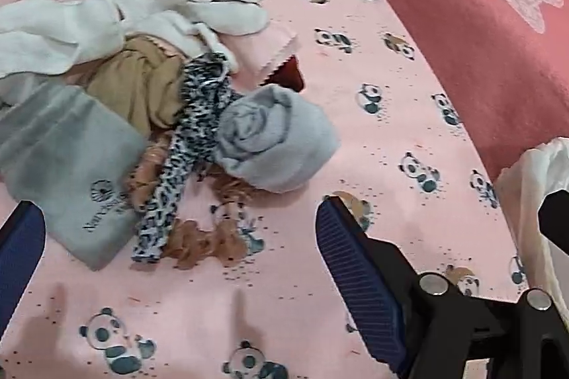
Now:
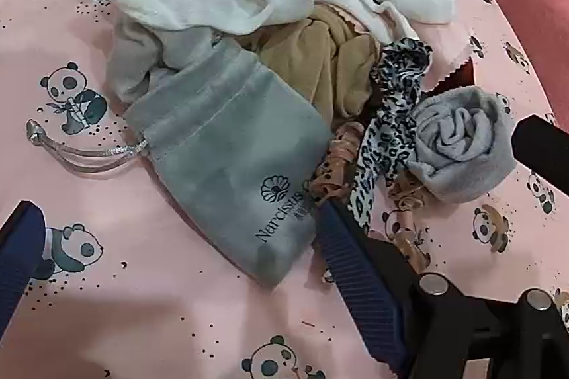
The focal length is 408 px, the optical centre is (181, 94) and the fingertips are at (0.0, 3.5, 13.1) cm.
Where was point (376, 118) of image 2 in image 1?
[181, 124]
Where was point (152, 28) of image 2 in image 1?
out of view
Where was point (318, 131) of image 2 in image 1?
[133, 141]
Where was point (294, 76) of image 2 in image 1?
[112, 99]
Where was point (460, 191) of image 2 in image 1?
[270, 179]
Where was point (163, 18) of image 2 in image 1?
out of view
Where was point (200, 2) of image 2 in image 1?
[13, 55]
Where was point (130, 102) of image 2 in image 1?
out of view
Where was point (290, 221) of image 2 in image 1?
[111, 215]
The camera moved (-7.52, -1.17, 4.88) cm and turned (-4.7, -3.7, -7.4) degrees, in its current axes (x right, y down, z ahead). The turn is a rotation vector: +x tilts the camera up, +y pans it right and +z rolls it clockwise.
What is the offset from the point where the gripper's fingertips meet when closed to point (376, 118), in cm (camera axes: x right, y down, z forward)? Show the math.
In image 1: (181, 124)
Lens distortion: too large to triangulate
Estimated depth ≈ 17.0 cm
Right of the camera ≈ 8.9 cm
Down from the camera ≈ 1.1 cm
From the fingertips = (right, down, depth) − fingertips = (8.9, 1.1, 17.0) − (0.0, 3.5, 13.1) = (8.9, -2.4, 3.9) cm
Would closing now pinch that exact spot? no
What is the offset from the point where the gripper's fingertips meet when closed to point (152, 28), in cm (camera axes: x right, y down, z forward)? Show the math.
In image 1: out of view, so can't triangulate
Estimated depth ≈ 14.3 cm
Right of the camera = (x − centre x) × depth / focal length = (152 − 181) × 14.3 / 408 = -1.0 cm
Down from the camera = (y − centre y) × depth / focal length = (28 − 94) × 14.3 / 408 = -2.3 cm
From the fingertips = (right, down, depth) − fingertips = (-1.0, -2.3, 14.3) − (0.0, 3.5, 13.1) = (-1.0, -5.8, 1.2) cm
Would closing now pinch that exact spot? no
